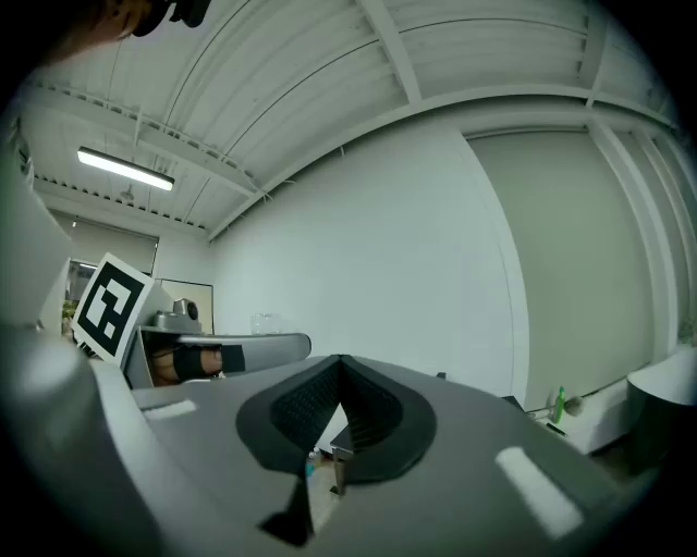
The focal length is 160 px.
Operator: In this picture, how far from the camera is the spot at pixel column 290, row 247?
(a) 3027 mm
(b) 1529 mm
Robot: b
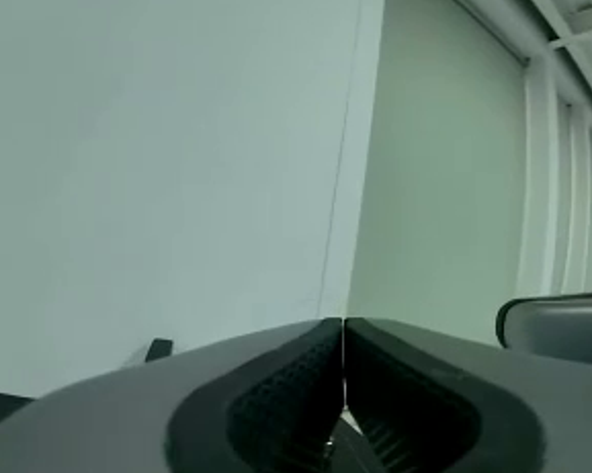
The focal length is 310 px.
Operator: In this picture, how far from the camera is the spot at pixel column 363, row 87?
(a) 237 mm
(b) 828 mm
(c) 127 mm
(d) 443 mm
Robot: b
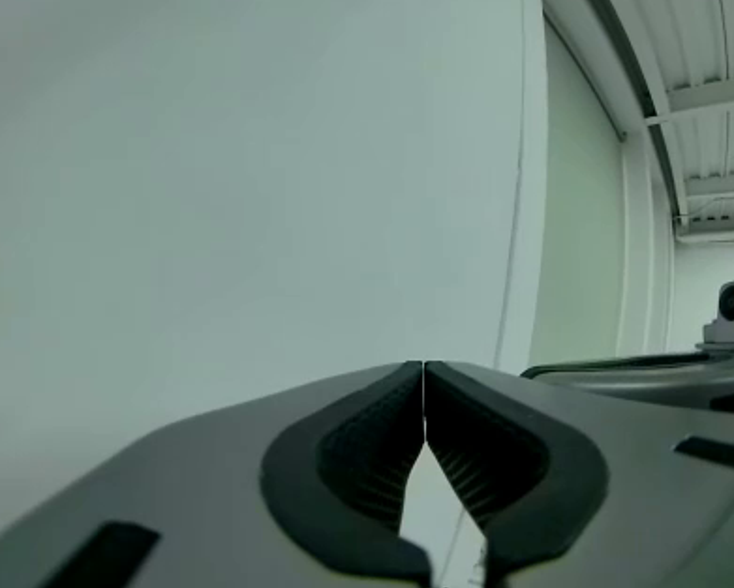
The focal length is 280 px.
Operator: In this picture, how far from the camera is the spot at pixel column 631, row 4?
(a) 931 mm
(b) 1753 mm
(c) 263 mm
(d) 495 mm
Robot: d
